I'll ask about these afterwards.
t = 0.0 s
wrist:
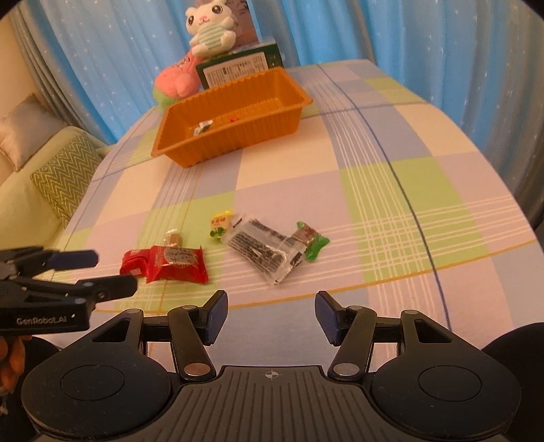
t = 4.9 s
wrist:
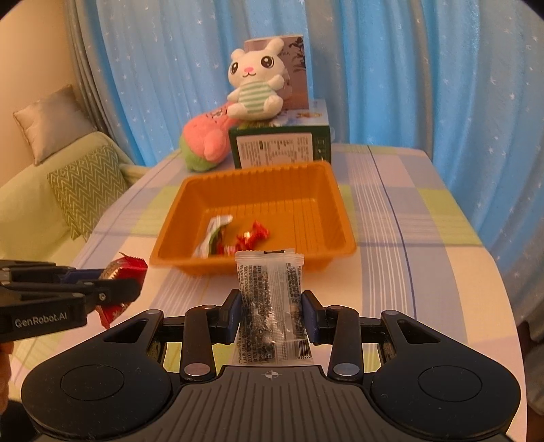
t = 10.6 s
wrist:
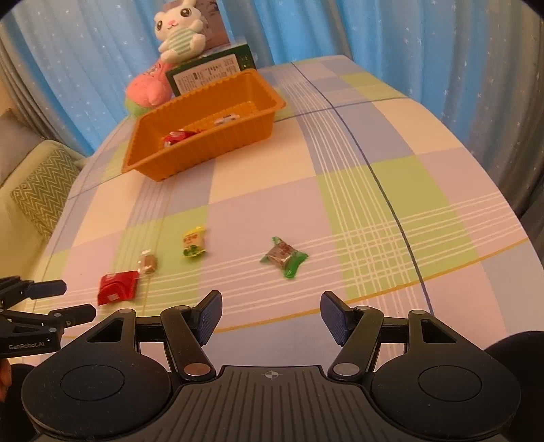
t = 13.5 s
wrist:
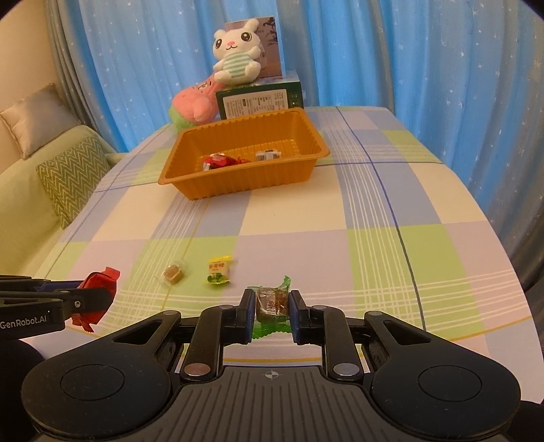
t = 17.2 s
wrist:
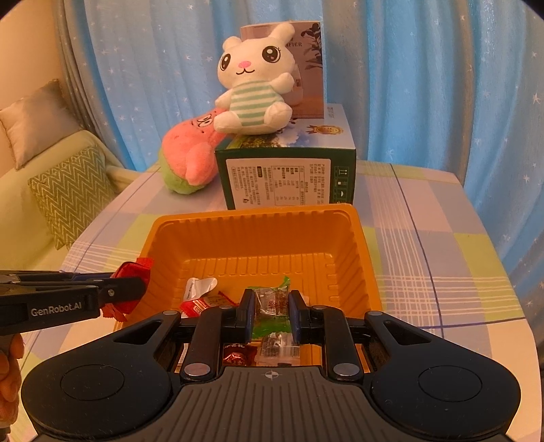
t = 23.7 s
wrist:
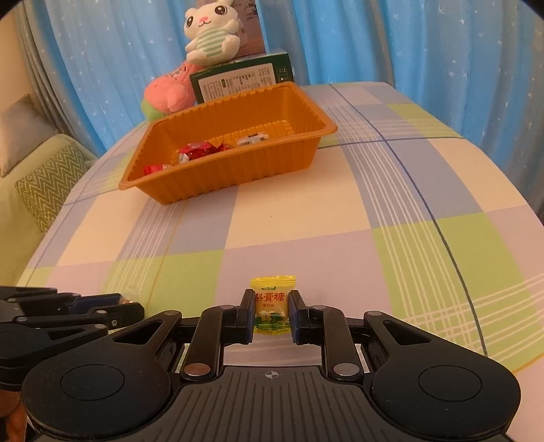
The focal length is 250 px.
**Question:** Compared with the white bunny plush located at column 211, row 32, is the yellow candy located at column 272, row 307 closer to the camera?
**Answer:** yes

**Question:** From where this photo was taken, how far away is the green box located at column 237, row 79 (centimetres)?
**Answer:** approximately 43.5cm

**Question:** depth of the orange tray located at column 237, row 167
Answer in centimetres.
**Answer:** approximately 29.6cm

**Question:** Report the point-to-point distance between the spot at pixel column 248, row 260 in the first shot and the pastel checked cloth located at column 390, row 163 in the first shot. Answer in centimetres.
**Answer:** approximately 23.2cm

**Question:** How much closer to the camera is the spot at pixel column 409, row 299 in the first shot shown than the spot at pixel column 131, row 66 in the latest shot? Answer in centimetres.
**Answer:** 57.2cm

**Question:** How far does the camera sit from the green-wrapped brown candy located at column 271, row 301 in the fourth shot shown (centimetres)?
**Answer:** approximately 13.1cm

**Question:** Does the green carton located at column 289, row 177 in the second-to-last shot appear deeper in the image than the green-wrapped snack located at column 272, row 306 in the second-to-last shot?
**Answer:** yes

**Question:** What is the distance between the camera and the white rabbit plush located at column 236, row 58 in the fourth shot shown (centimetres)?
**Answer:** approximately 49.8cm

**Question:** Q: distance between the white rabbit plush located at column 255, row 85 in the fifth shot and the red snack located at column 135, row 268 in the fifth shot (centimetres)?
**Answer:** approximately 28.5cm

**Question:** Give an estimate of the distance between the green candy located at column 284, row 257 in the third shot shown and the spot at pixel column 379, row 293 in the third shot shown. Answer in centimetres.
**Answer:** approximately 9.6cm

